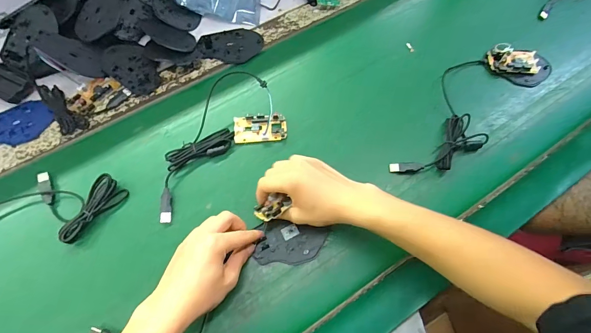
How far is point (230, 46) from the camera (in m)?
0.56
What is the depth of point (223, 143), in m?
0.46
